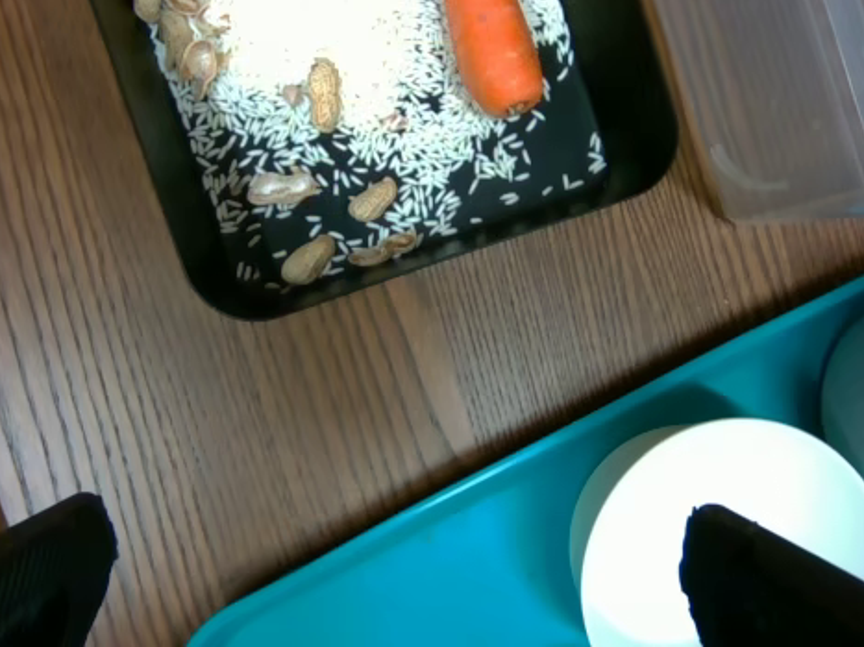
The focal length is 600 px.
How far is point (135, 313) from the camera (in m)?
0.247
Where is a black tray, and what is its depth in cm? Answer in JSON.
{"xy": [222, 285], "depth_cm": 23.3}
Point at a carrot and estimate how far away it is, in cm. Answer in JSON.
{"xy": [491, 48], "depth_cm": 22.5}
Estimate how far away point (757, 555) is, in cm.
7.7
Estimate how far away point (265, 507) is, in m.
0.253
